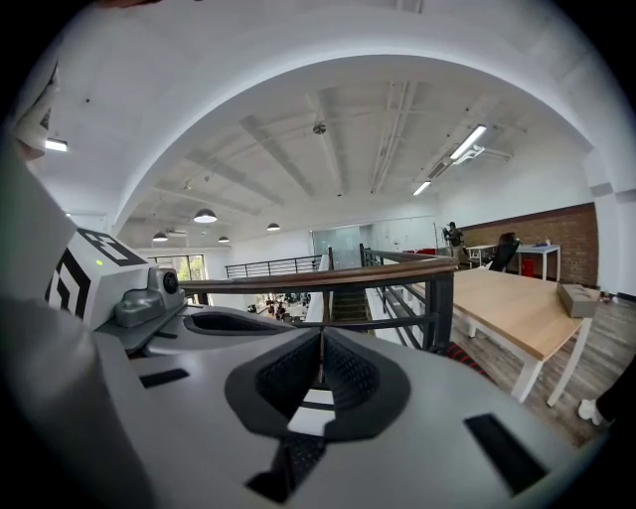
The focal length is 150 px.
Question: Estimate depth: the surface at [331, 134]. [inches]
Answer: 105.8 inches.

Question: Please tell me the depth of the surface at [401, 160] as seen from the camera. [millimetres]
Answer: 3462 millimetres.

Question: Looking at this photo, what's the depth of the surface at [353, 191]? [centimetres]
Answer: 571.2 centimetres.

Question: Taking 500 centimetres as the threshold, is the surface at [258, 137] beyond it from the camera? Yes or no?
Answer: No.

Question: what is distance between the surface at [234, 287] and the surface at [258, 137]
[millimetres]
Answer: 3244 millimetres.

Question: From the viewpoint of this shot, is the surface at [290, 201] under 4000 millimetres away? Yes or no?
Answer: No.

